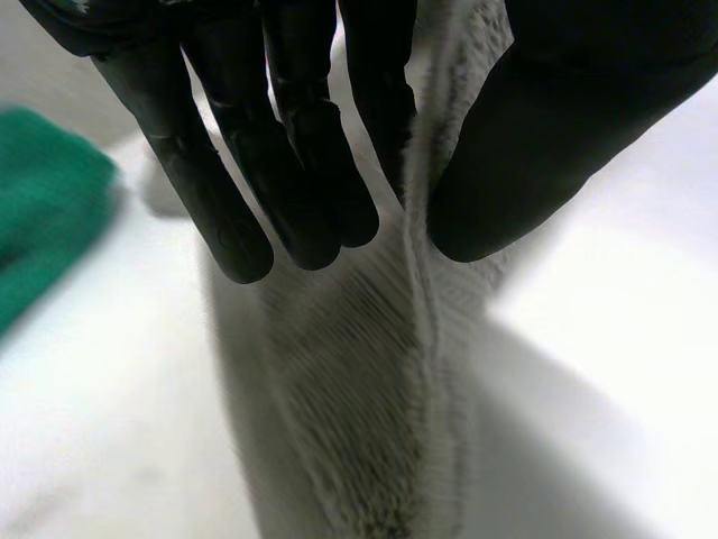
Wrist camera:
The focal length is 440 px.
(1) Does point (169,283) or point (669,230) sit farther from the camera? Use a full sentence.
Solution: Between point (669,230) and point (169,283), the one that lies farther from the camera is point (169,283).
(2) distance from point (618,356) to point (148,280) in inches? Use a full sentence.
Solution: Between point (618,356) and point (148,280), the distance is 10.3in.
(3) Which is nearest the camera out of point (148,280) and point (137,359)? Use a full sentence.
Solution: In the comparison between point (148,280) and point (137,359), the closer to the camera is point (137,359).
